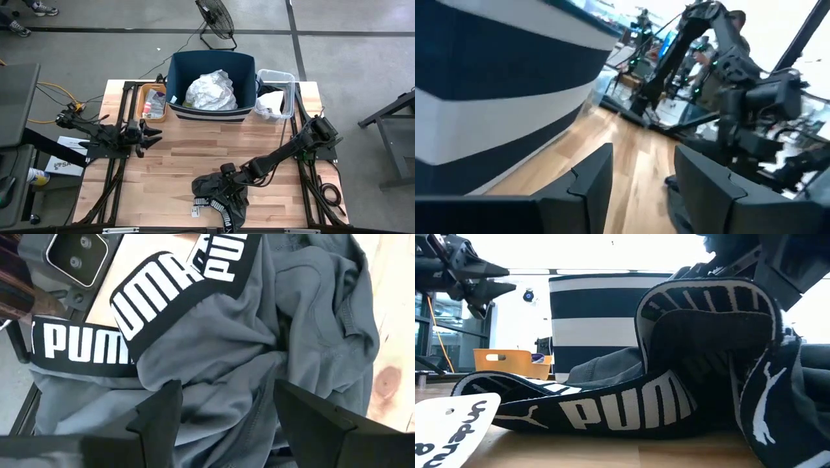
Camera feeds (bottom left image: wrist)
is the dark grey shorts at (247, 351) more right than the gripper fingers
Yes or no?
yes

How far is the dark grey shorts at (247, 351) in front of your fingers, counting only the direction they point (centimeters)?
2.6 cm or so.

